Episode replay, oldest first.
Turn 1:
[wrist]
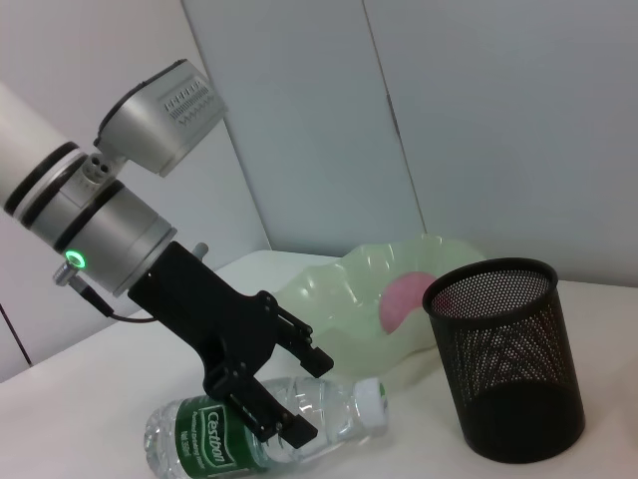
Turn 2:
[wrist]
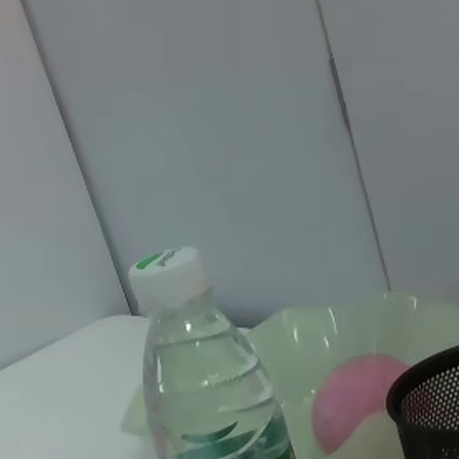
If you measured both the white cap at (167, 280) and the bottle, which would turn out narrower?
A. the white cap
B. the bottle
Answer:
A.
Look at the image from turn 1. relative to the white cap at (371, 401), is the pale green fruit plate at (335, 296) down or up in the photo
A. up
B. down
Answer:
A.
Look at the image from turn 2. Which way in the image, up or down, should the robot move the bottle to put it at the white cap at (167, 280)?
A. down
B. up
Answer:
B.
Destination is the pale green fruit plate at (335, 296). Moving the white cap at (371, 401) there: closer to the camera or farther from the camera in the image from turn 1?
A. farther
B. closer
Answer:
A.
